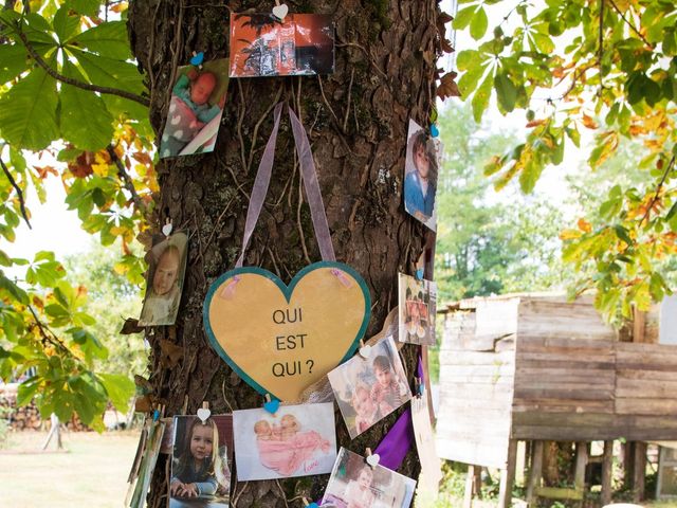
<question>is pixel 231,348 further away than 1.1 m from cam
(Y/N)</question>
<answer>Y</answer>
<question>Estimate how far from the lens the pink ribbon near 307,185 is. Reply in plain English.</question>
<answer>Measured from the camera, the pink ribbon near 307,185 is 1.76 m away.</answer>
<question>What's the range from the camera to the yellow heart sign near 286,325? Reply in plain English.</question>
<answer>Relative to the camera, the yellow heart sign near 286,325 sits at a depth of 1.73 m.</answer>
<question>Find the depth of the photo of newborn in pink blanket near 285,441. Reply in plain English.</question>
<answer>The depth of the photo of newborn in pink blanket near 285,441 is 1.73 m.</answer>
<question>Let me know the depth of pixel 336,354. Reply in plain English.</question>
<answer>Pixel 336,354 appears at a camera distance of 1.74 m.</answer>
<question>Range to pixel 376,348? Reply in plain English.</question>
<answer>Pixel 376,348 lies at roughly 1.78 m from the camera.</answer>
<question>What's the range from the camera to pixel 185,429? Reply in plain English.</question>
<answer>The distance from the camera to pixel 185,429 comes out to 1.77 m.</answer>
